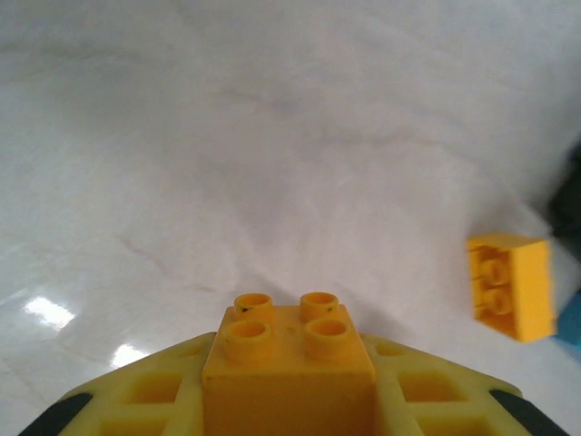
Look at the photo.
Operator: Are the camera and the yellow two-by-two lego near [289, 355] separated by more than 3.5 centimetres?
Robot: Yes.
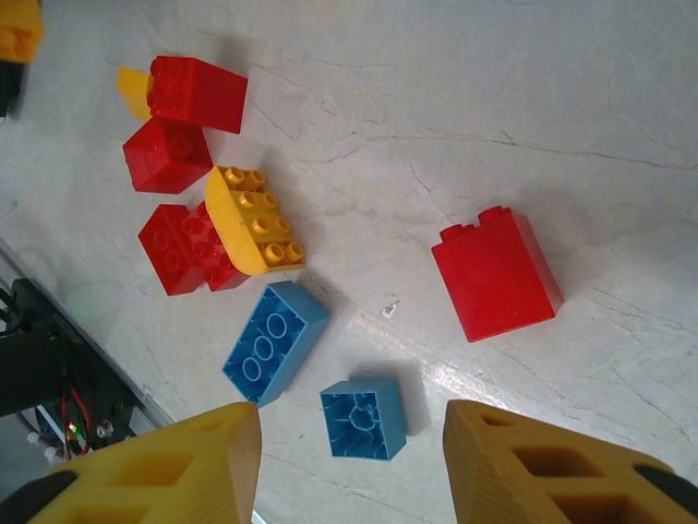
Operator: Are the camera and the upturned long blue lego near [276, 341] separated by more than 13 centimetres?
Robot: Yes.
